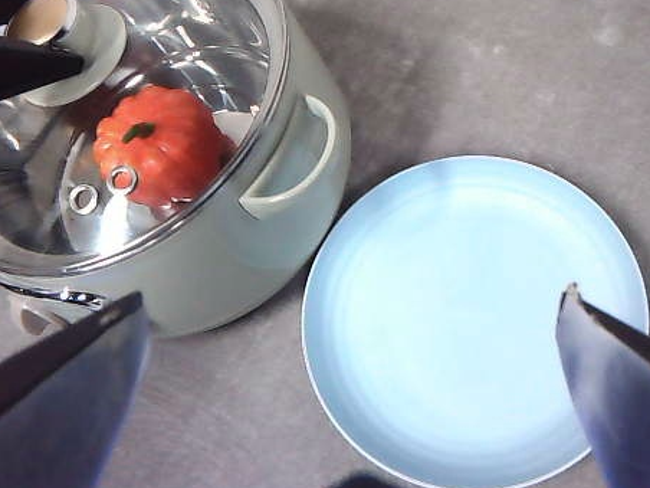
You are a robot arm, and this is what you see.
Suppose two grippers wait at opposite side edges of the image. Which one, right or left, has the longer reach to the pumpkin at (161, 134)?
right
Suppose the image is mirrored so that its left and right trade places. Is the pumpkin at (161, 134) then on the left or right side?
right
